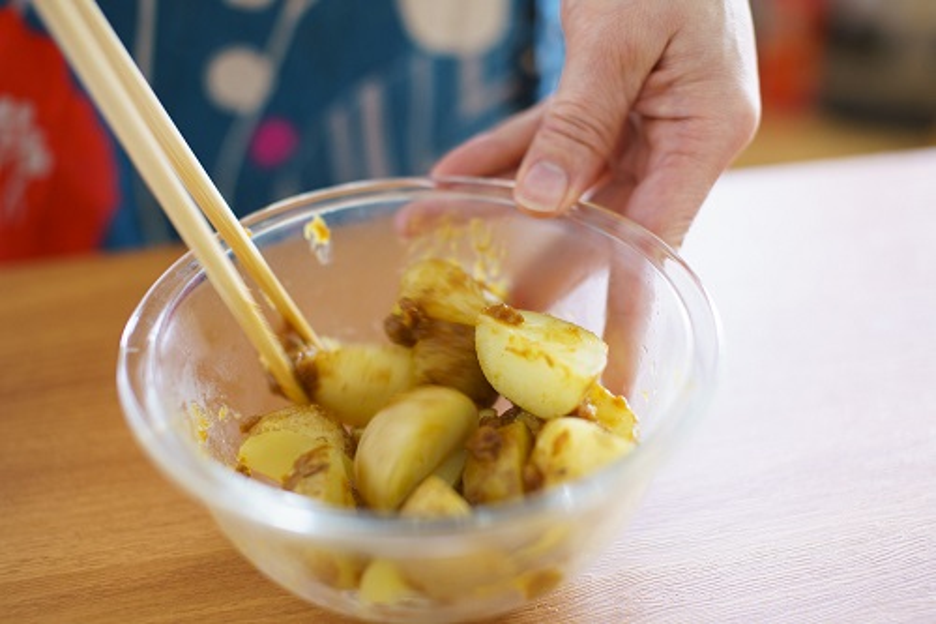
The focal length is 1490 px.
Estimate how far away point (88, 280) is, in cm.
70.6
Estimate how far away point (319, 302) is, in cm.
61.3
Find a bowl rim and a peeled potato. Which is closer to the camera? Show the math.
Bowl rim: at (369, 525), depth ≈ 43.2 cm
Peeled potato: at (538, 358), depth ≈ 50.9 cm
Compare the depths: 43.2 < 50.9
Closer to the camera: bowl rim
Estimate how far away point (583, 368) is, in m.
0.509
